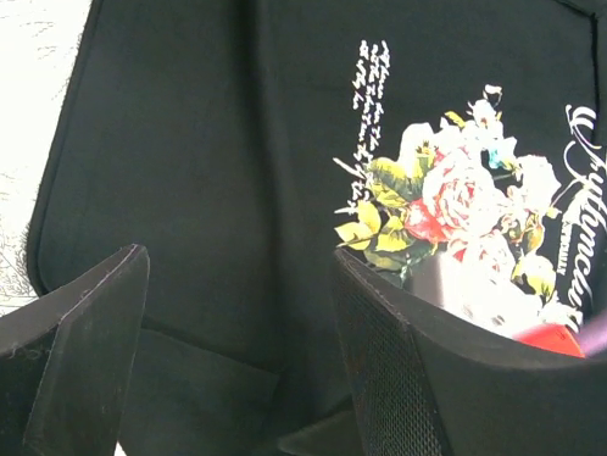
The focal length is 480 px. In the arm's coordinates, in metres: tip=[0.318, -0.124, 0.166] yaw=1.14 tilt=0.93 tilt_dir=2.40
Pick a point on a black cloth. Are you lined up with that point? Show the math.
Black cloth: at (285, 64)
Going straight down, the gripper lands at: (145, 230)
Error right in the picture ≈ 0.089 m
Error up in the picture ≈ 0.106 m
Picture right, in the arm's axes = (cos(yaw), sin(yaw)) = (cos(1.14), sin(1.14)) = (0.418, 0.909)
Picture up, in the arm's axes = (-sin(yaw), cos(yaw)) = (-0.909, 0.418)
Move = error right · picture right + error up · picture up = 0.089 · (0.418, 0.909) + 0.106 · (-0.909, 0.418) = (-0.059, 0.125) m
Target = tip + move = (0.318, -0.124) + (-0.059, 0.125) = (0.259, 0.001) m
Distance to move = √((-0.059)² + 0.125²) = 0.138 m
Lined up (within 0.02 m)? 0.138 ≥ 0.02, so no
